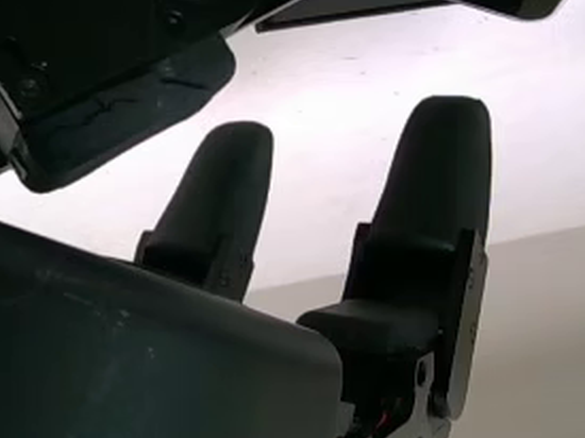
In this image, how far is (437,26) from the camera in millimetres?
300

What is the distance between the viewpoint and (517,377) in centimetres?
100.8

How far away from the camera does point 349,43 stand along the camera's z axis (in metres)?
0.30

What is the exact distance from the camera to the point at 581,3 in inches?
12.09

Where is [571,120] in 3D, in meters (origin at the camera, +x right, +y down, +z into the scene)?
(0.150, -0.054, 0.448)

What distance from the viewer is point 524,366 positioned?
39.82 inches

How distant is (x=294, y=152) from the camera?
40.1 cm

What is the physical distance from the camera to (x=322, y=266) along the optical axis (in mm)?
695

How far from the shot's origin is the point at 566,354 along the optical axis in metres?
1.02

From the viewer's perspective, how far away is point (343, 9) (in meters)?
0.19
